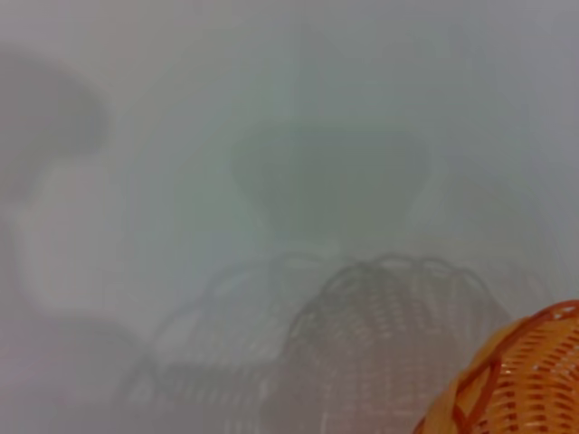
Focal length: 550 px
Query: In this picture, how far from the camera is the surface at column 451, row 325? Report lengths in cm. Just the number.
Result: 29.3
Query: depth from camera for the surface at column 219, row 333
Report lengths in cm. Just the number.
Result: 21.3
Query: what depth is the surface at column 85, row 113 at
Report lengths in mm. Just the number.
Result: 195
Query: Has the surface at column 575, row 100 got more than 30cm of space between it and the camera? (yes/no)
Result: Yes
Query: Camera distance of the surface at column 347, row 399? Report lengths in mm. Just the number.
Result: 245
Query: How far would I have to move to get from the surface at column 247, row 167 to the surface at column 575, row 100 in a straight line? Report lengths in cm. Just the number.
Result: 29.4
